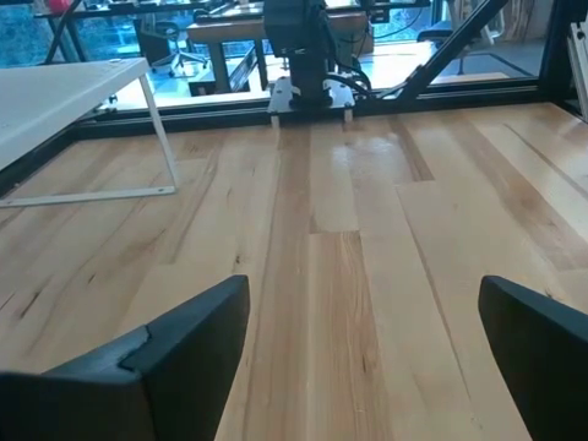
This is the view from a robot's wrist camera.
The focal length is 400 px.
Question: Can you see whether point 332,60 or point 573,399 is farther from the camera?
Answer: Point 332,60.

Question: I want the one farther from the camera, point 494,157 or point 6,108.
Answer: Point 494,157.

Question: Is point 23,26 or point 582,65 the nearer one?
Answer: Point 582,65.

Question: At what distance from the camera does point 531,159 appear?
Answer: 41.5 cm.

